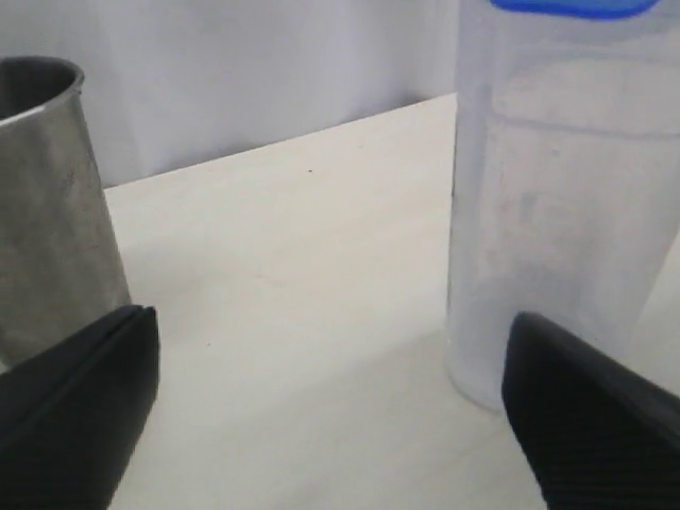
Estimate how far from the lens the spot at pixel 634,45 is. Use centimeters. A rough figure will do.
12 centimeters from the camera.
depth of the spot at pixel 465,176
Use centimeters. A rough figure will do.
The camera is 16 centimeters from the spot at pixel 465,176.
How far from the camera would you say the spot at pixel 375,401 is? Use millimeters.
Depth: 211 millimeters.
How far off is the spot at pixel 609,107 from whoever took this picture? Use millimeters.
Maybe 129 millimeters.
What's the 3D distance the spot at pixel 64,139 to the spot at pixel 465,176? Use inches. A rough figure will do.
roughly 6 inches
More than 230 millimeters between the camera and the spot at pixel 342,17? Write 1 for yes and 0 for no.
1
